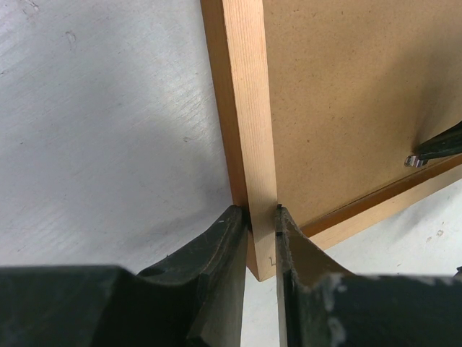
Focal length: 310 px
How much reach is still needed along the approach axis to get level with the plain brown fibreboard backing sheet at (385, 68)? 2.6 inches.
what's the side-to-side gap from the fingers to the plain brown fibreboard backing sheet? 2.5 inches to the right.
